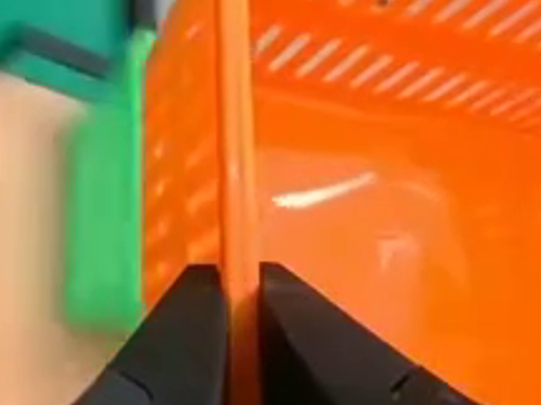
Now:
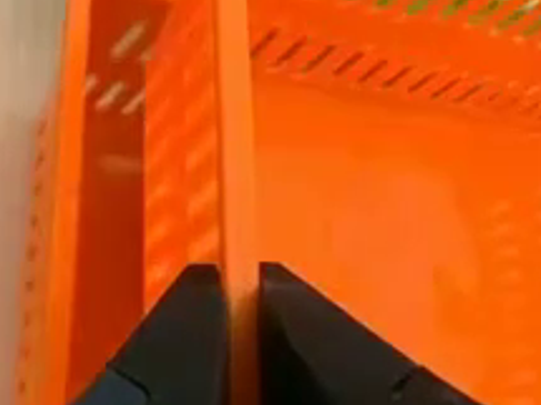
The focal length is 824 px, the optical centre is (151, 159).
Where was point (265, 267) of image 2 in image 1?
on the gripper
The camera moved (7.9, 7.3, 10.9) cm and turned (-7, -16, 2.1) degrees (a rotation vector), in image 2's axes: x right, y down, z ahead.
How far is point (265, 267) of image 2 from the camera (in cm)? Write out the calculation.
Same point in image 1: it moves with the camera, so can't triangulate
Depth ~ 10.4 cm
